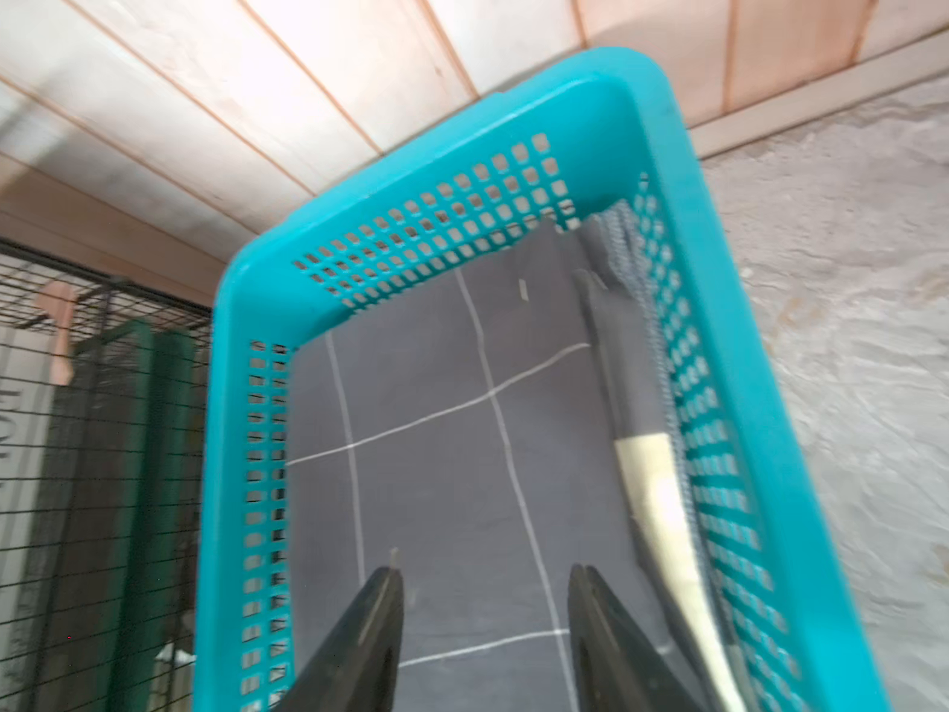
I wonder which is closer to the gripper fingertips, the basket near (x=574, y=142) or the grey cloth near (x=461, y=463).
Answer:
the grey cloth
